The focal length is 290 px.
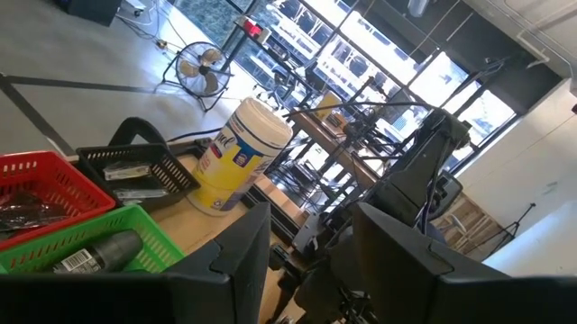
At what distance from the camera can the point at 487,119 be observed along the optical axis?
3630mm

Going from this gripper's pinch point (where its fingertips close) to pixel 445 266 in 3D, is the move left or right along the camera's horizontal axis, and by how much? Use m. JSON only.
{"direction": "right", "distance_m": 0.022}

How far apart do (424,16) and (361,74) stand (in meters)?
1.009

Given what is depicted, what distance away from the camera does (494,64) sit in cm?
186.2

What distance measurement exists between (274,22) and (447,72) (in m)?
2.383

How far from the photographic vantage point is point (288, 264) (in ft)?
1.431

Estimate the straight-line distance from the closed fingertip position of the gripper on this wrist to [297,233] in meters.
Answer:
0.566

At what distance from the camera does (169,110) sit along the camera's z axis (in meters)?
2.562

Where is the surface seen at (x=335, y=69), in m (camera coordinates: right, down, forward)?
(0.614, -1.288, 3.944)

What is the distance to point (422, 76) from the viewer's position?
12.225 ft

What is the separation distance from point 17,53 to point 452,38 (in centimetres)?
421.8

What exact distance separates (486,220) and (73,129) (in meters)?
4.339

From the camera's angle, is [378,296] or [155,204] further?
[155,204]

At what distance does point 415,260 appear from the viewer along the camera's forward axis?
2.54 inches

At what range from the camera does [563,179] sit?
3.431 m

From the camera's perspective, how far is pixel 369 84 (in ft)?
12.664

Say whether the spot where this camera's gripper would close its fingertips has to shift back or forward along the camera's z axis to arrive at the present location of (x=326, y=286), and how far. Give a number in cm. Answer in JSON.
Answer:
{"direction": "forward", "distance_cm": 23.8}

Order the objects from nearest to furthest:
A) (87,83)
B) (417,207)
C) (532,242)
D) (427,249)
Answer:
(427,249), (417,207), (87,83), (532,242)

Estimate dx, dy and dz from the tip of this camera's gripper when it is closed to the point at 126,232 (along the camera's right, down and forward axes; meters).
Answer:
(-0.205, 0.062, 0.235)

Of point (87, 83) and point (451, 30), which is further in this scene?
point (451, 30)

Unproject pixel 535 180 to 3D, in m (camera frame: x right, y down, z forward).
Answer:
(2.974, 0.190, 3.510)

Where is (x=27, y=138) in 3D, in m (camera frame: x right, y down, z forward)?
(-1.279, -0.130, 1.405)

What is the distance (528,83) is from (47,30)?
492.0 cm

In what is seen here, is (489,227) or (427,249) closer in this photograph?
(427,249)

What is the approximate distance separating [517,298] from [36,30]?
3.038 m

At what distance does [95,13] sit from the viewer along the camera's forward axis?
279.6cm

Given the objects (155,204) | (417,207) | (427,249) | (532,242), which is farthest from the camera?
(532,242)
